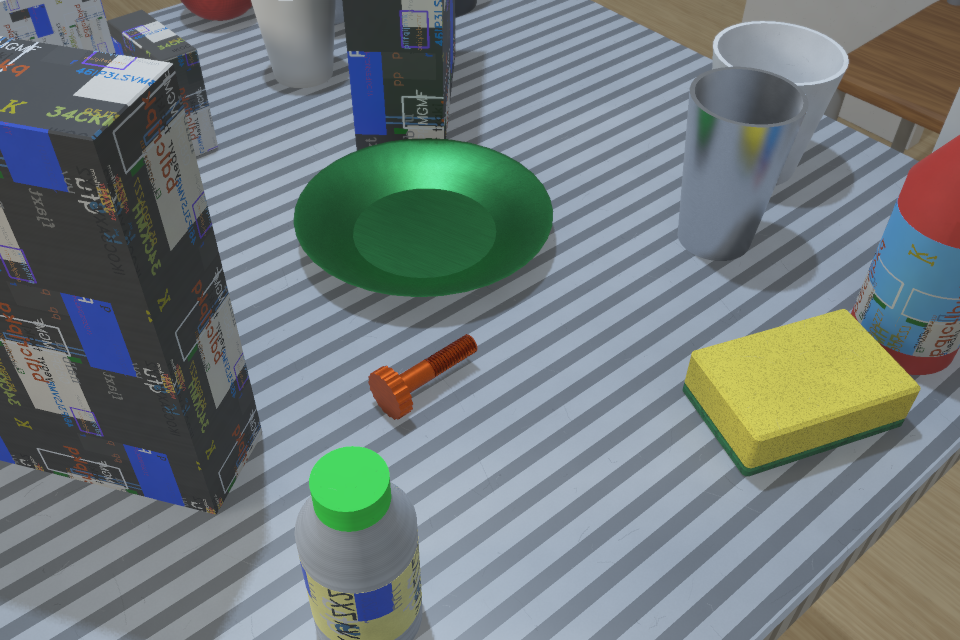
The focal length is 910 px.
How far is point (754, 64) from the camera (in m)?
0.659
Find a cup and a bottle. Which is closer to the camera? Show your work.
Cup: pixel (734, 156), depth ≈ 52.9 cm
Bottle: pixel (359, 550), depth ≈ 34.3 cm
Comparison: 34.3 < 52.9
Closer: bottle
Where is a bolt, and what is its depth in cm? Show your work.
Position in the image: (400, 387)
Edges: (377, 400), (475, 341)
Span in the image = √((475 - 377)² + (400 - 341)²) = 114 px
Real span ≈ 6.4 cm
Distance = focal length × real span / span in the image = 910 × 6.4 / 114 = 51.1 cm
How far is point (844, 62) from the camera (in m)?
0.603
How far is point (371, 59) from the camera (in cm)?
62.3
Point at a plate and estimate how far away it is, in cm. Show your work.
Position in the image: (423, 217)
Edges: (294, 217), (552, 217)
Span in the image = 552 - 294 = 258 px
Real span ≈ 16.6 cm
Distance = focal length × real span / span in the image = 910 × 16.6 / 258 = 58.6 cm
